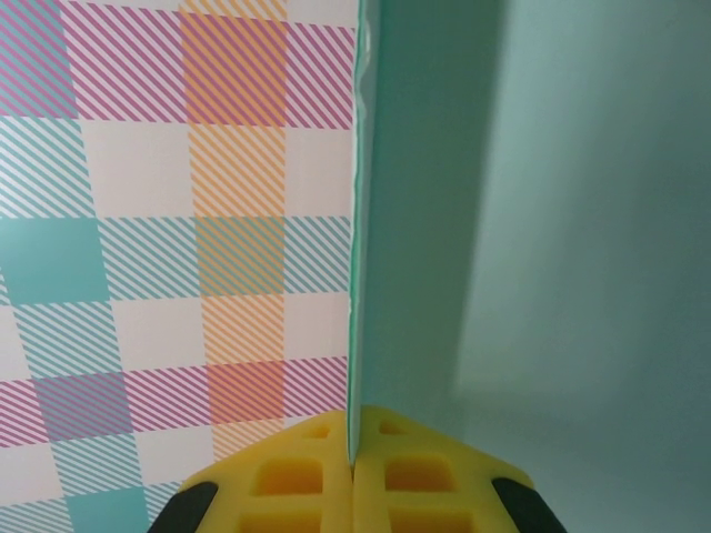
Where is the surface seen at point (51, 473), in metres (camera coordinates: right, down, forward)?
(-0.350, 0.242, 0.508)

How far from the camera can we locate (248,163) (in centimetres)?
41.4

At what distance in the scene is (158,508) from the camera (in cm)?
56.3

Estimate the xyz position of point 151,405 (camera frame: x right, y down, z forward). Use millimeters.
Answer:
(-227, 159, 499)

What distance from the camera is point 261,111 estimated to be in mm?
397

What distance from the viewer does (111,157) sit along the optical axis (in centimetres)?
38.6

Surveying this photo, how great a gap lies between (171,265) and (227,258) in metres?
0.055

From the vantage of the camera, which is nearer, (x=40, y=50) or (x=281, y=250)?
(x=40, y=50)

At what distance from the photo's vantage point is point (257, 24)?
0.369m

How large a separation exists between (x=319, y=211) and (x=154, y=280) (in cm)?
18.1

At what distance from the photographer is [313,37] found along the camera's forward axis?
0.381m

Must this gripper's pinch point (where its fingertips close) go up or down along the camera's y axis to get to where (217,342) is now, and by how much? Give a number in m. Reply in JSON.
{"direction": "down", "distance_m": 0.048}

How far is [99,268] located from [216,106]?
7.67 inches

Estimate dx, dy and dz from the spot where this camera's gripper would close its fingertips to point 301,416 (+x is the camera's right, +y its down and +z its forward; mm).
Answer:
(-61, 153, 458)

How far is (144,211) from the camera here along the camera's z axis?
411 mm

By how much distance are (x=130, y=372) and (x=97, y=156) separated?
0.234 metres

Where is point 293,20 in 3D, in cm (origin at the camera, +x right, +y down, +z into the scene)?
(-4.8, -21.3, 37.3)

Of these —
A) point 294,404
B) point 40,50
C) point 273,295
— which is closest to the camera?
point 40,50

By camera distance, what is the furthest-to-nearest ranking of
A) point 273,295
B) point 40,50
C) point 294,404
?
1. point 294,404
2. point 273,295
3. point 40,50

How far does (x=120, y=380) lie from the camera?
47.7 cm

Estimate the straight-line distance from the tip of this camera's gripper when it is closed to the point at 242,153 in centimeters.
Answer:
36.1

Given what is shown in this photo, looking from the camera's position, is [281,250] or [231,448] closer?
[281,250]

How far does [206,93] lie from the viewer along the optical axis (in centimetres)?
38.2

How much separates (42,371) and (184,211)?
0.234 meters

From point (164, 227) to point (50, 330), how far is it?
6.39 inches

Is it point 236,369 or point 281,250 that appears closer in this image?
point 281,250
